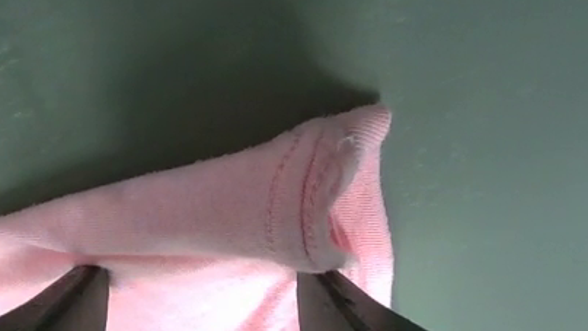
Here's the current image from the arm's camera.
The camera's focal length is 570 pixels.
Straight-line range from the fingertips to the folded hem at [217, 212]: 31 mm.
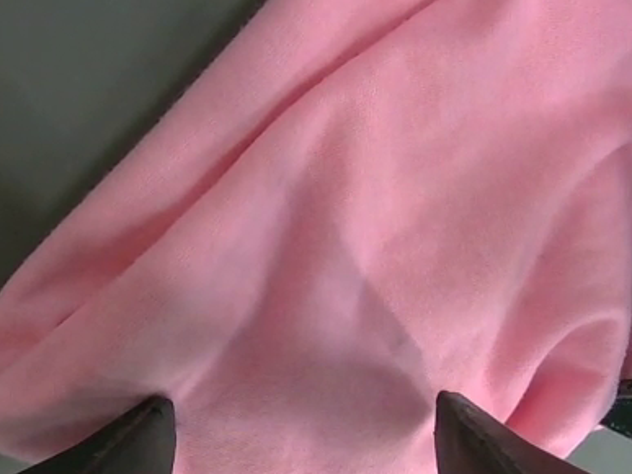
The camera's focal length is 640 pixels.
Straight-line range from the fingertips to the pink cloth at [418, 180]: 58 mm.
